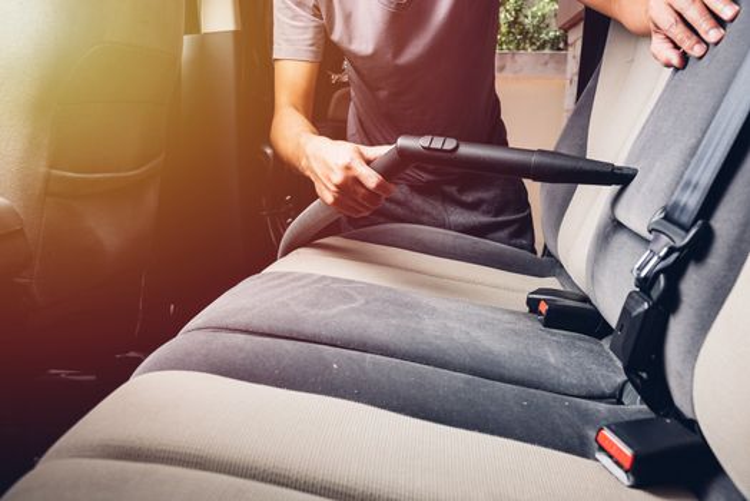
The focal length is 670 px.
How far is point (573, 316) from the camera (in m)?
0.869
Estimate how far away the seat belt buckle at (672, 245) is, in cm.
60.9
